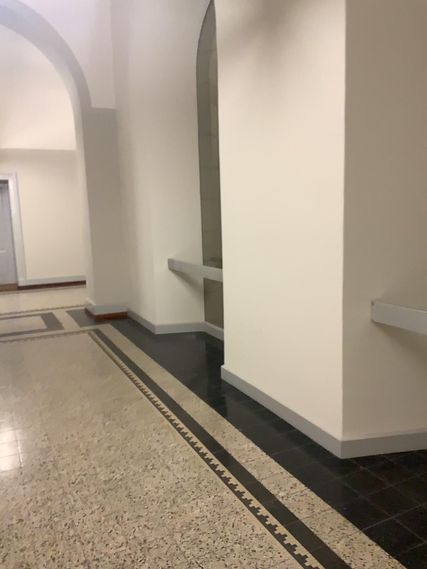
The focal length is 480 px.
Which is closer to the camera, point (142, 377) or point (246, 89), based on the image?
point (246, 89)

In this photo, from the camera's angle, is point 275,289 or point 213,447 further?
point 275,289

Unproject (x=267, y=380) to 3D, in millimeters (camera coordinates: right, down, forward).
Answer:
(416, 781, 3645)

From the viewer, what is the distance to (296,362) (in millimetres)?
3293

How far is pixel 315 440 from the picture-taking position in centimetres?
308

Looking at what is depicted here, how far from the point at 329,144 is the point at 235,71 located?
1.35 meters

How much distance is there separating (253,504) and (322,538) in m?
0.39

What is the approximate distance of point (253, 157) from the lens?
354 cm

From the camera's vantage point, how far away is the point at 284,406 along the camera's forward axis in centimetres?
342

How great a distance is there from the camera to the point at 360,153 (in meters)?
2.72

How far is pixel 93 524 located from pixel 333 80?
105 inches

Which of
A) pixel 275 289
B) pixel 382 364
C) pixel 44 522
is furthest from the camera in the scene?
pixel 275 289

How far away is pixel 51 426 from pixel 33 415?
287 millimetres

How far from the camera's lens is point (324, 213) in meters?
2.88

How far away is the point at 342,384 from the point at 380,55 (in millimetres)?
1901

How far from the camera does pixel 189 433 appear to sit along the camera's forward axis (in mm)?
3268

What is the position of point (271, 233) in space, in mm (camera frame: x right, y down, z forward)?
(423, -323, 3428)

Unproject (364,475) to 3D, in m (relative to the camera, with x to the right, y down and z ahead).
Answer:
(0.86, 1.11, 2.68)

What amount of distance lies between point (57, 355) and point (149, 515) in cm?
293

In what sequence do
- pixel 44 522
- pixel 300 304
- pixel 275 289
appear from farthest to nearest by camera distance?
pixel 275 289
pixel 300 304
pixel 44 522

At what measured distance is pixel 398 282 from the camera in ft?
9.30

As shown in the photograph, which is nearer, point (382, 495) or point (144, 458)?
point (382, 495)

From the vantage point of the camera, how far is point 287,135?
313cm
